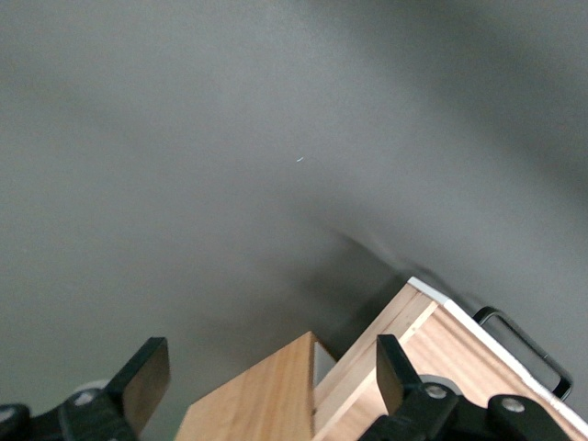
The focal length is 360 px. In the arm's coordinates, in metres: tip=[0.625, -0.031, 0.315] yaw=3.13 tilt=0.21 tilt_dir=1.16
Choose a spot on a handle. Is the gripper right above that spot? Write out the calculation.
Handle: at (487, 312)
Spot straight below the gripper: (308, 203)
Offset right in the image ≈ 0.249 m
Offset up in the image ≈ -0.157 m
Image right, in the arm's axes = (cos(yaw), sin(yaw)) = (cos(3.13), sin(3.13)) = (-1.000, 0.012)
Image up, in the arm's axes = (-sin(yaw), cos(yaw)) = (-0.012, -1.000)
Move = offset right × image right + offset up × image up = 0.249 × (-1.000, 0.012) + (-0.157) × (-0.012, -1.000) = (-0.247, 0.160) m
New position = tip + move = (0.625, -0.031) + (-0.247, 0.160) = (0.378, 0.129) m
Distance to move = √((-0.247)² + 0.160²) = 0.294 m
Lined up (within 0.02 m)? 0.294 ≥ 0.02, so no
